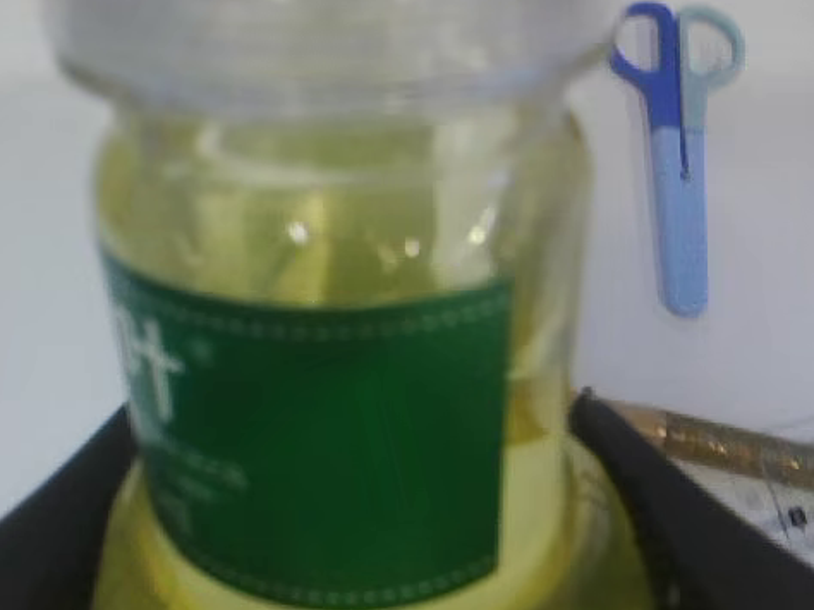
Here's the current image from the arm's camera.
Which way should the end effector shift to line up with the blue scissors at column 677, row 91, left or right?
From what I can see, right.
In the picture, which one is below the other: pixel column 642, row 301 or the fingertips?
In the picture, the fingertips are below pixel column 642, row 301.
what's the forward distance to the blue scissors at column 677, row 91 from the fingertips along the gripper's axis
8.5 in or so.
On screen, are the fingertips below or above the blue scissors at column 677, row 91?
In the shot, the fingertips are below the blue scissors at column 677, row 91.
